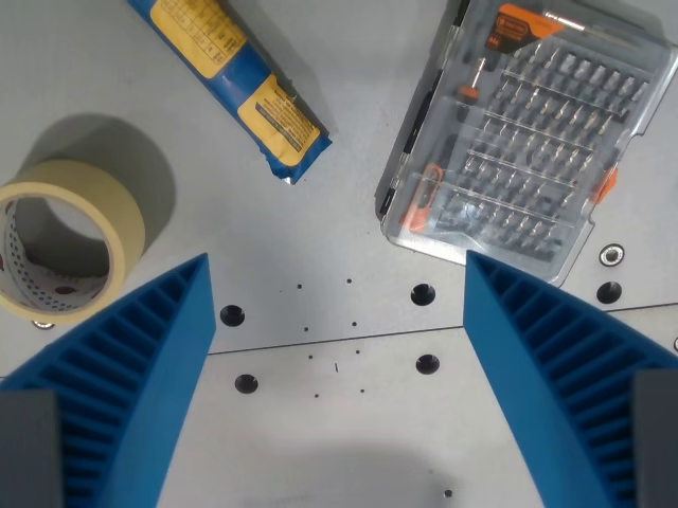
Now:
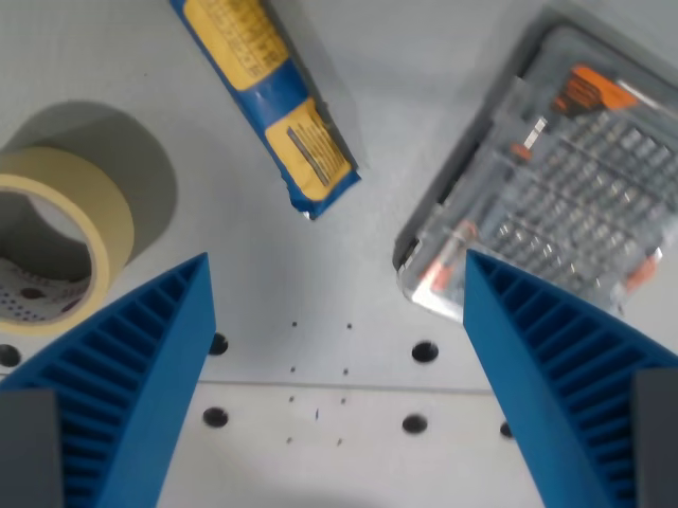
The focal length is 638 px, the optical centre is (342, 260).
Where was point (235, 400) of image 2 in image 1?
[260, 365]
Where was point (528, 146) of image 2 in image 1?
[473, 85]
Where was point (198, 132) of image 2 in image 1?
[184, 125]
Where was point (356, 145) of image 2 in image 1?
[323, 113]
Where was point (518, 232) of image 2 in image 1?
[482, 167]
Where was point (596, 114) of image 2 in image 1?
[531, 46]
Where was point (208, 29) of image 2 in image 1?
[172, 29]
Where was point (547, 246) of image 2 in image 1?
[511, 175]
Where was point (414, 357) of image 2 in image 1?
[414, 300]
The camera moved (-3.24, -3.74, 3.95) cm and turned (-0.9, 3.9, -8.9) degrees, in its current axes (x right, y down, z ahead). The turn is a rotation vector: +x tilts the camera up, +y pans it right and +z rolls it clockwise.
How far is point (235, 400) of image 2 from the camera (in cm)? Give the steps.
Same point in image 1: (260, 365)
Lens distortion: small
With the camera's turn undone = (260, 365) rotated by (0.9, -3.9, 8.9) degrees = (201, 339)
Parallax in y = 339 - 400 = -61 px
Pixels from centre = 339 - 260 = 79 px
Depth = (focal length · move down - pixels from centre · move ahead) / parallax = (638 · (-3.74) - 79 · 3.95) / (-61) = (-2386.12 - 312.05) / (-61) = -2698.17 / (-61) = 44.2 cm
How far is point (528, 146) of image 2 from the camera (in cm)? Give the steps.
Same point in image 1: (473, 85)
Lens distortion: small
With the camera's turn undone = (473, 85) rotated by (0.9, -3.9, 8.9) degrees = (455, 95)
Parallax in x = 455 - 528 = -73 px
Pixels from centre = 455 - 342 = 113 px
Depth = (focal length · move right - pixels from centre · move ahead) / parallax = (638 · (-3.24) - 113 · 3.95) / (-73) = (-2067.12 - 446.35) / (-73) = -2513.47 / (-73) = 34.4 cm
